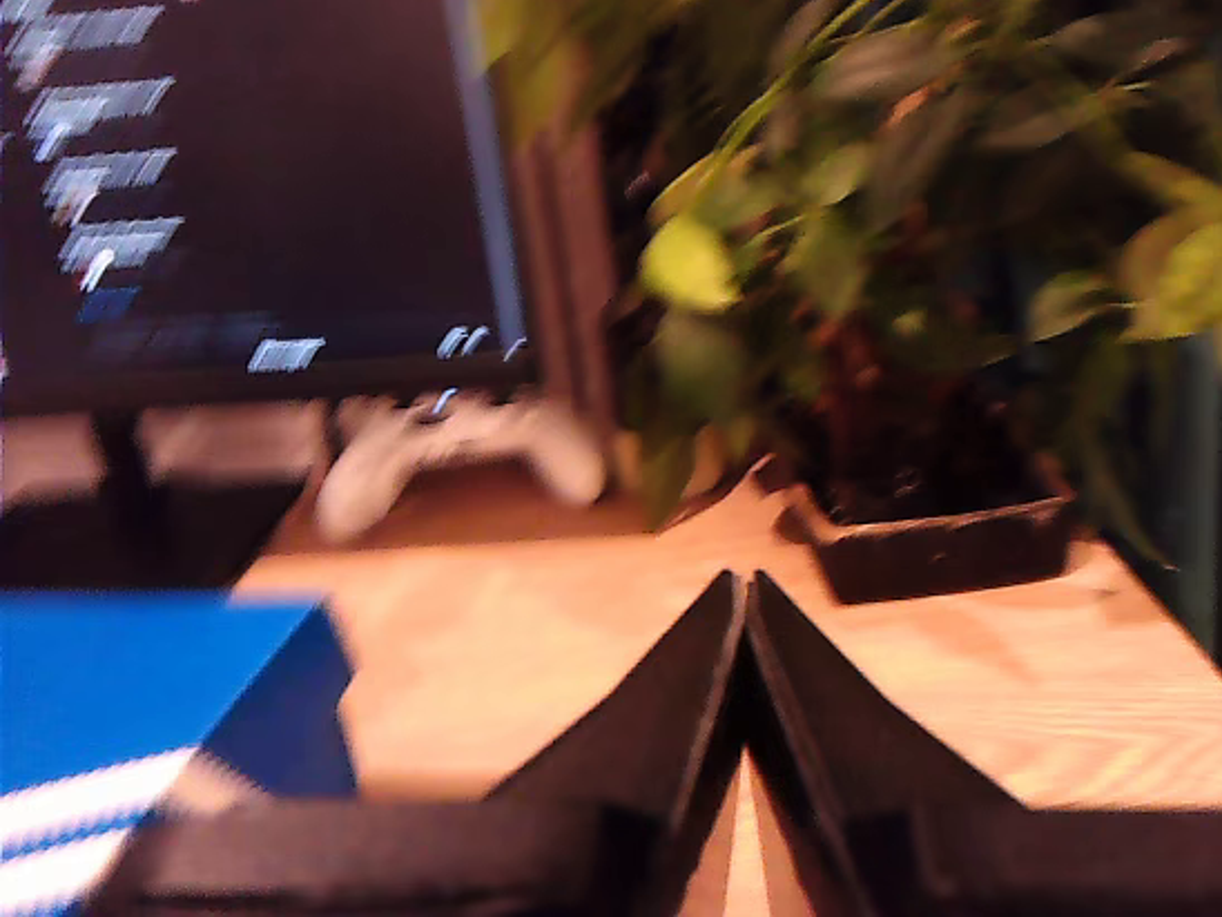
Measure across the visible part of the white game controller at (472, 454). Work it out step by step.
Physical size ≈ 15.0 cm
Edges: (328, 476), (593, 437)
Size in pixels = sqrt((593 - 328)^2 + (476 - 437)^2) = 268 px
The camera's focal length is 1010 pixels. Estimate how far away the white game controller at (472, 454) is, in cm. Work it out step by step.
Depth = focal length * physical size / size in pixels = 1010 * 15.0 / 268 = 56.5 cm
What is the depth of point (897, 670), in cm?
43.3
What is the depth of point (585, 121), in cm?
48.4
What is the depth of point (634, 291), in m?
0.542
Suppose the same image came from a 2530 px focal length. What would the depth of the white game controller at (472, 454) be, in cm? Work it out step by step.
Depth = focal length * physical size / size in pixels = 2530 * 15.0 / 268 = 141.6 cm
